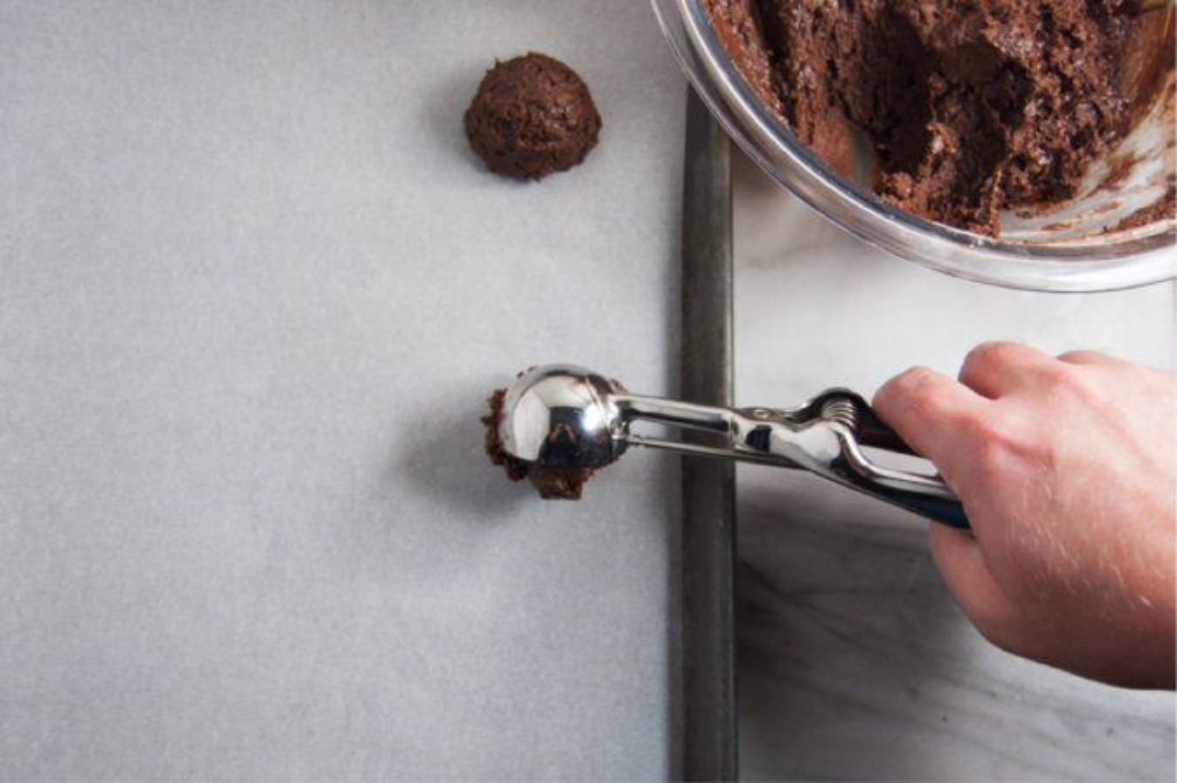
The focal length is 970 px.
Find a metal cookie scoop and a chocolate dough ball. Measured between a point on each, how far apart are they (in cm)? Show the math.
Metal cookie scoop: pixel (750, 435), depth: about 28.6 cm
Chocolate dough ball: pixel (532, 117), depth: about 31.3 cm
Gap across the image: about 12.1 cm
Depth gap = 31.3 - 28.6 = 2.7 cm
Total distance = sqrt(gap across the image^2 + depth gap^2) = sqrt(12.1^2 + 2.7^2) = 12.4 cm
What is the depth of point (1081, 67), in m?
0.30
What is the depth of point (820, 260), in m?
0.34
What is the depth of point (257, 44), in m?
0.34
